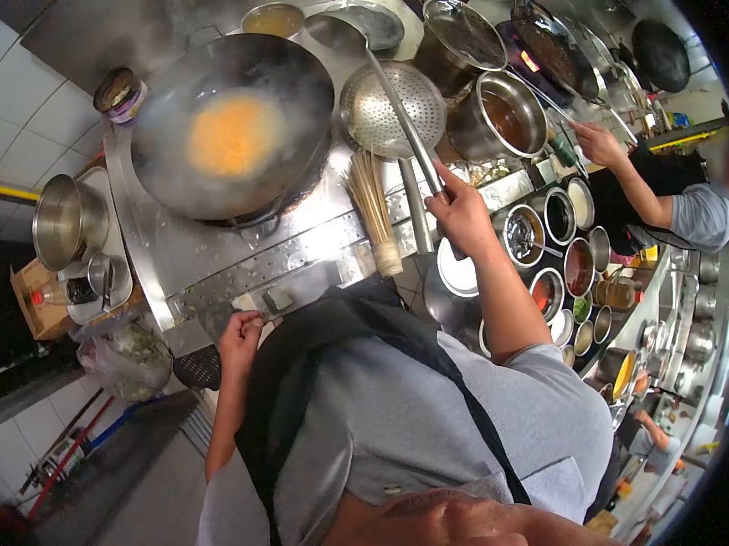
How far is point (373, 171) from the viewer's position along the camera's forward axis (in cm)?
60.3

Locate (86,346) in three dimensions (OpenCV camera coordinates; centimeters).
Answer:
(-112.6, 33.5, 68.6)

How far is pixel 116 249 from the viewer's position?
0.548 m

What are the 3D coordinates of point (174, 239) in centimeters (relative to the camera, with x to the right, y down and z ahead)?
(-47.9, -8.1, 59.0)

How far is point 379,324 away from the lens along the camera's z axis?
12.73 inches

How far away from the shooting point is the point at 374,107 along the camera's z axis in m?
0.606

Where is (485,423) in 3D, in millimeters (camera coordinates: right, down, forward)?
(96, 116, 178)

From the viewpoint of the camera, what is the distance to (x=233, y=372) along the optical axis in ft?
1.304

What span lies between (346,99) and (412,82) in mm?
184

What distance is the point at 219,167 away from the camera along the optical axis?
0.506 meters

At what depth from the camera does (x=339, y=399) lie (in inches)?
9.19

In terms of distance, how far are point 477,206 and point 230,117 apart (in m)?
0.535

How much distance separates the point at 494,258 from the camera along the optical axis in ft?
1.162

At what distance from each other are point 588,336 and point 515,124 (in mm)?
721

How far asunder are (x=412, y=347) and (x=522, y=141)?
759 millimetres

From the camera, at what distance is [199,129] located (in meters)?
0.482
